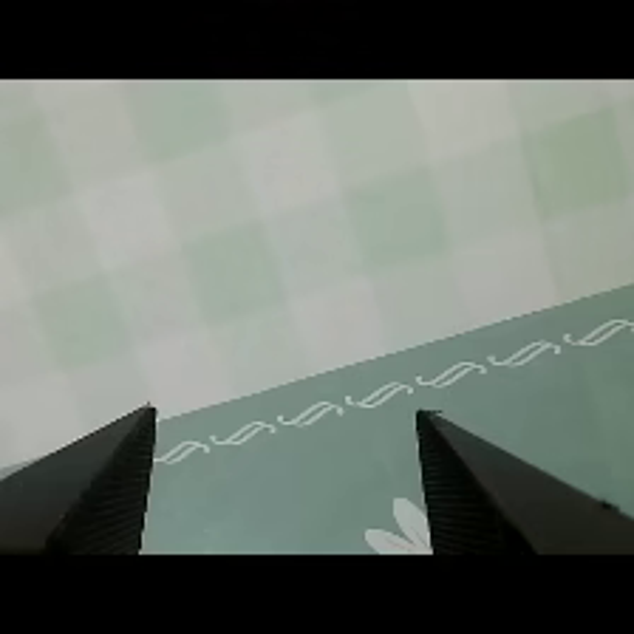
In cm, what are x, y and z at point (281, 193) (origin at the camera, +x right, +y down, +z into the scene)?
(-0.6, -6.1, 30.8)

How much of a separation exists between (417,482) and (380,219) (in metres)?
0.133

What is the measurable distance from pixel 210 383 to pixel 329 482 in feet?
0.257

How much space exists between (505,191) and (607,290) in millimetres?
65

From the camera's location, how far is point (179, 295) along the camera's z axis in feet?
1.065

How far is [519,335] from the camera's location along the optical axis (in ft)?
1.038

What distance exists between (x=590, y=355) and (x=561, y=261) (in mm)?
47

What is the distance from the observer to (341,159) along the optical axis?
11.90 inches

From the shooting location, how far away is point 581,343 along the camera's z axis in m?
0.315

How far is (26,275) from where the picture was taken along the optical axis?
0.328 meters

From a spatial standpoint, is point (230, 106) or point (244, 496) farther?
point (244, 496)

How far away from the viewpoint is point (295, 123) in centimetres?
30.0

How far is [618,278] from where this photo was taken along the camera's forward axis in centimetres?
30.6

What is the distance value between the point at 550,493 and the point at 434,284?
0.753 feet

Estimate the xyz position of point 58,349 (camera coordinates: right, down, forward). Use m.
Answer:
(-0.117, 0.011, 0.337)

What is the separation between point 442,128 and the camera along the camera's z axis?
295mm

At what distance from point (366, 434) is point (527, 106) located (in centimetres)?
16.7

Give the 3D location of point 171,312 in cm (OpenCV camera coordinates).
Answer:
(-5.9, -0.7, 32.7)

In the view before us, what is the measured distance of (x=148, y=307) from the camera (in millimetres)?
327
